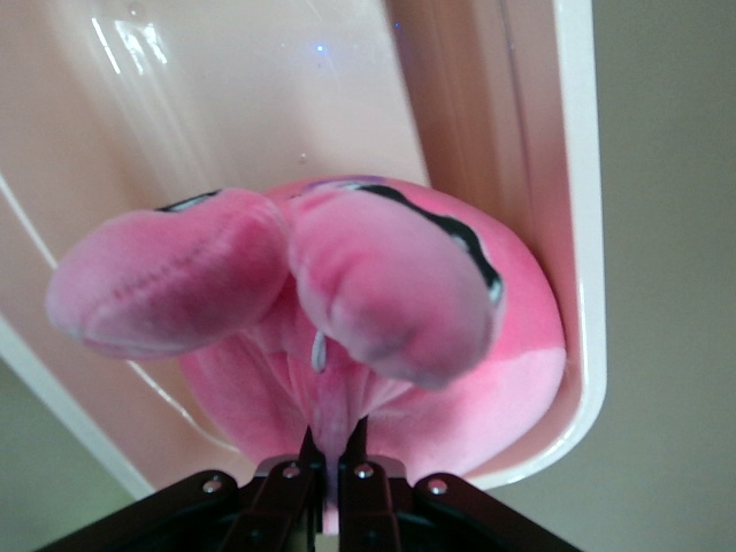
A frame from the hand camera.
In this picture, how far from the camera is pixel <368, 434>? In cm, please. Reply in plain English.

The z-distance from the camera to pixel <368, 434> is 15.4cm.

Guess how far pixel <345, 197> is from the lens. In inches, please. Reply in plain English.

The depth of pixel <345, 197> is 5.8in.

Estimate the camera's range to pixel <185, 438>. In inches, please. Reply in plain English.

Pixel <185, 438> is at a depth of 10.2in.

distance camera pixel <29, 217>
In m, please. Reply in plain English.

Measured from the camera, pixel <29, 217> is 0.207m away.

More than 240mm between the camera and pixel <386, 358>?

No.

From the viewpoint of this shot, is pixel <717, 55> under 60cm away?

Yes.

